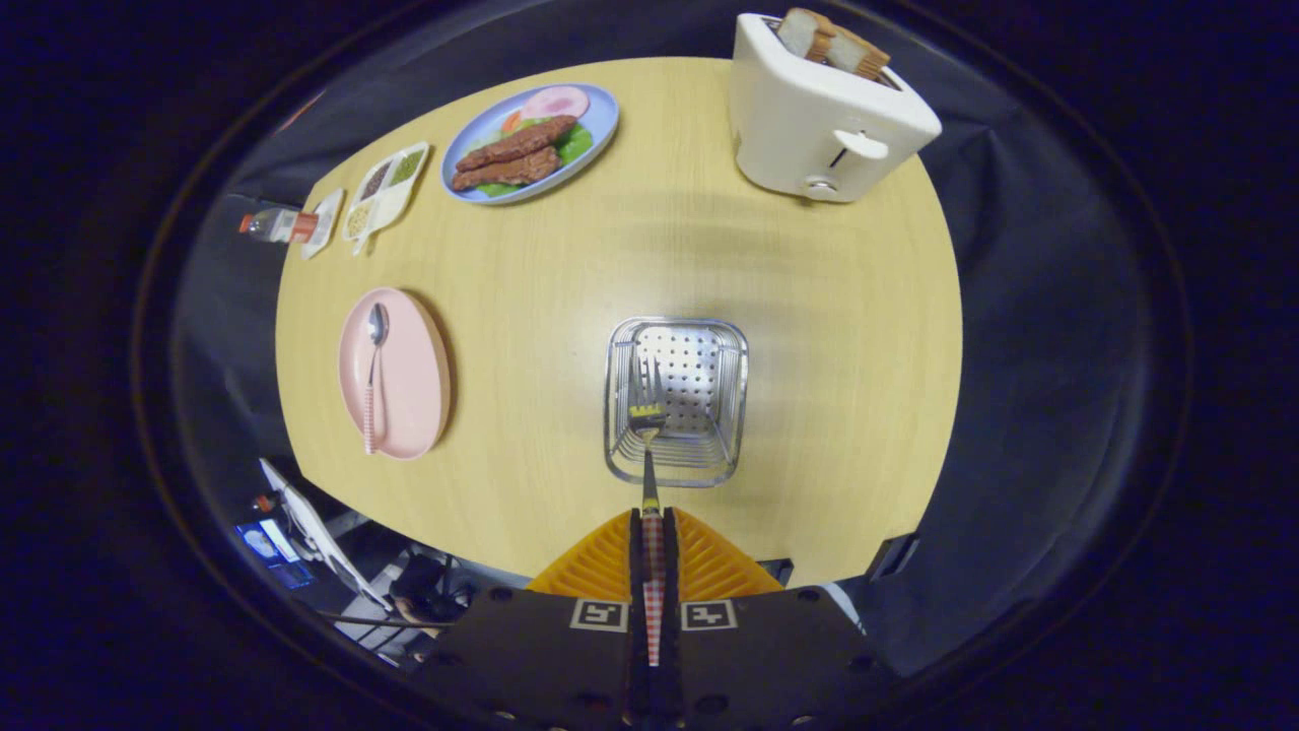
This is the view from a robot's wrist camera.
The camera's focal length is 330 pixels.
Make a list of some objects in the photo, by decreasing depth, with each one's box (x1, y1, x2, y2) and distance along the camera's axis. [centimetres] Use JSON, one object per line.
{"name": "pink plate", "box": [339, 287, 451, 460], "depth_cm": 29.0}
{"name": "green lettuce leaf", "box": [476, 124, 594, 198], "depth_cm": 23.8}
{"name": "cooked meat", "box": [452, 145, 561, 191], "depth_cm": 22.1}

